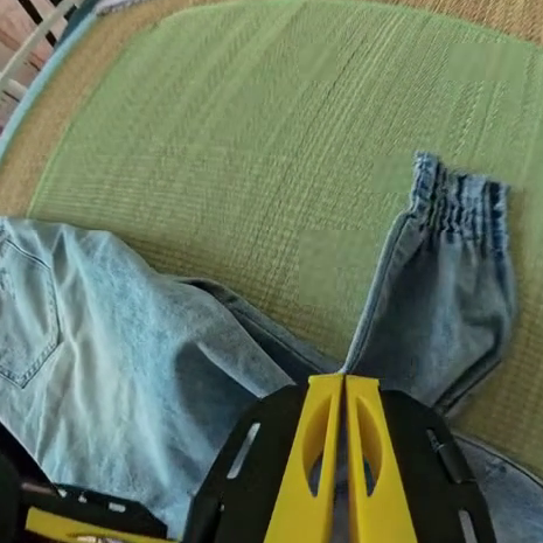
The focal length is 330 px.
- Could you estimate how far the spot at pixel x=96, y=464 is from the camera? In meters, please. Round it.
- 0.31 meters
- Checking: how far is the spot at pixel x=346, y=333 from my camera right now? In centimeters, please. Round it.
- 27 centimeters
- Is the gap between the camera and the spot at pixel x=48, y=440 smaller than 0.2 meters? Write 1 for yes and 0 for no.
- 0
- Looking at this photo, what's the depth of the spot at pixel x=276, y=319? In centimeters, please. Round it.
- 28 centimeters
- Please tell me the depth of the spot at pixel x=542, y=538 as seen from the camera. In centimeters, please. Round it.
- 16 centimeters
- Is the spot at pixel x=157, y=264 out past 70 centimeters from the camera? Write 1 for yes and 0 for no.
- 0
